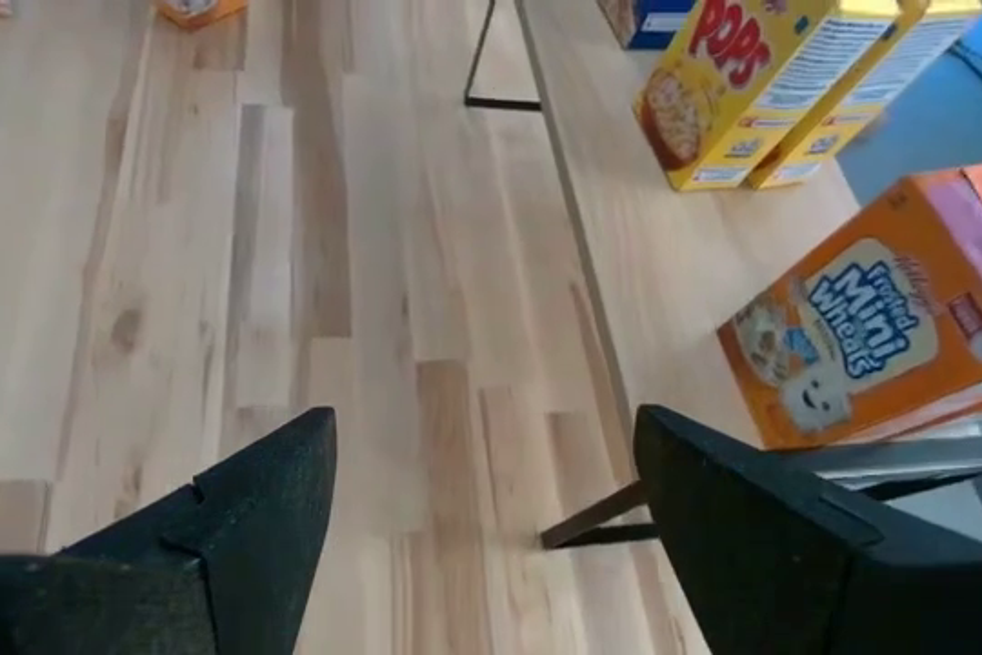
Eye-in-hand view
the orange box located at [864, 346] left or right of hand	right
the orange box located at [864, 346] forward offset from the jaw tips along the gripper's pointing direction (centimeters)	10.9
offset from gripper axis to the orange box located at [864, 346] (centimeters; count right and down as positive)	[15.2, 2.9]
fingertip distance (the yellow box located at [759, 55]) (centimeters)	26.8
